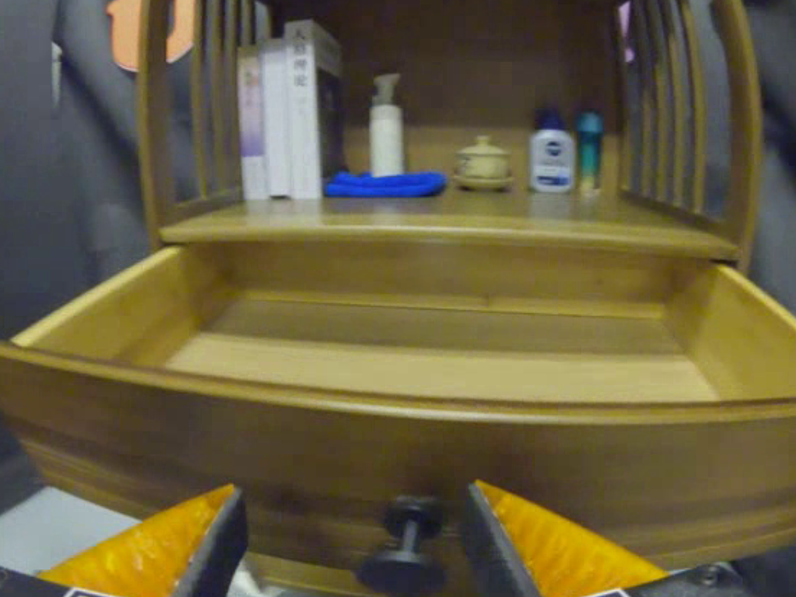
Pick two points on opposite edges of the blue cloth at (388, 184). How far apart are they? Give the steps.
Actual size ≈ 15.3 cm
Endpoints: (325, 186), (444, 183)
Apparent size = √((444 − 325)² + (186 − 183)²) = 119 px
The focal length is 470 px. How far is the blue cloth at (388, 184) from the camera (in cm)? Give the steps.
Distance = focal length × actual size ÷ apparent size = 470 × 15.3 ÷ 119 = 60.4 cm
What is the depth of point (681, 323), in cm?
38.3
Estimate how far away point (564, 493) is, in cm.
14.9
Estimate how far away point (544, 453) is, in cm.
14.2
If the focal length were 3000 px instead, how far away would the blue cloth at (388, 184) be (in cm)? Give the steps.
Distance = focal length × actual size ÷ apparent size = 3000 × 15.3 ÷ 119 = 385.7 cm
